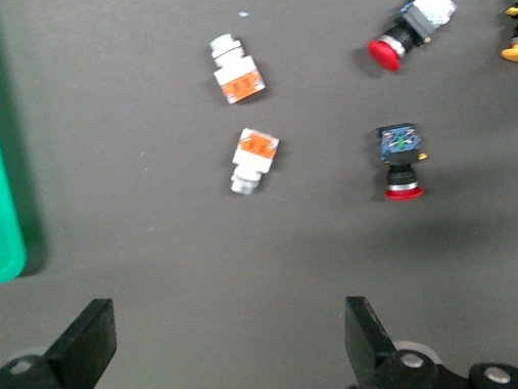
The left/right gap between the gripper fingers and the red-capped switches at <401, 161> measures 15.4cm right.
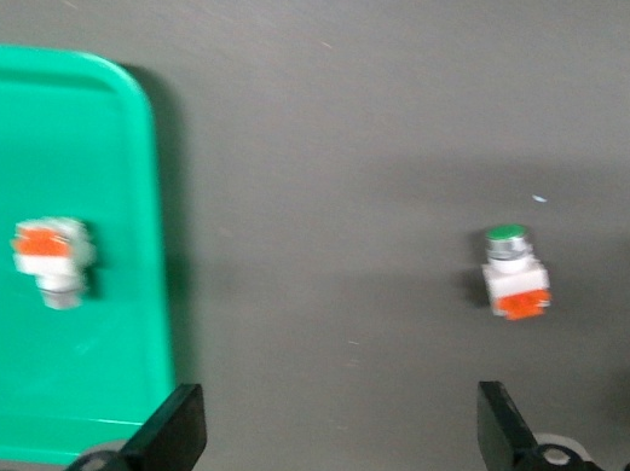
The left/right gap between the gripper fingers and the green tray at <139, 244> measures 15.0cm left.
